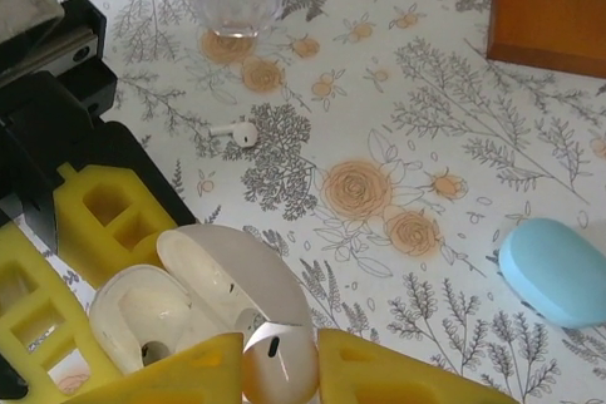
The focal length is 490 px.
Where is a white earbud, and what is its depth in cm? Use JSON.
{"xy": [279, 365], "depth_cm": 8.8}
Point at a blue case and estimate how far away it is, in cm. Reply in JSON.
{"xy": [561, 271], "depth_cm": 24.1}
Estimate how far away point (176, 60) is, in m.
0.35
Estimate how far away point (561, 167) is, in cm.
29.7
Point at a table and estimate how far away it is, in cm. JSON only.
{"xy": [433, 95], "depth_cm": 32.7}
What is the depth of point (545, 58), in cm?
32.4
